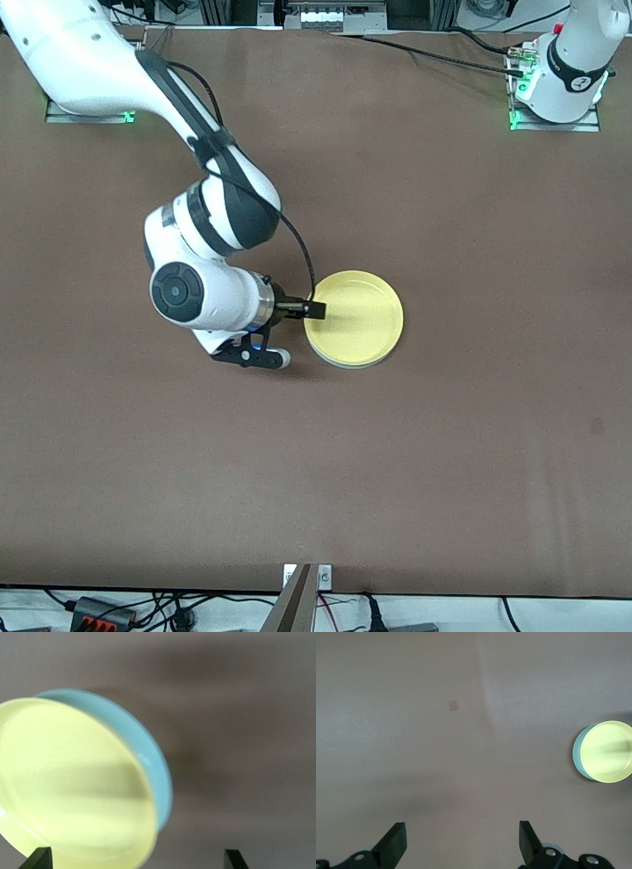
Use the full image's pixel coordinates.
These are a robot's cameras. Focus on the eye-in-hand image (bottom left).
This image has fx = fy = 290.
Only counting the approach direction, the green plate at (67, 786) is forward of the fingertip plane by 10.3 cm.
In the gripper frame, the vertical correction needed to align with the green plate at (67, 786) is 1.5 cm up.
The TCP must translate sideways to align with the green plate at (67, 786), by 7.1 cm left.
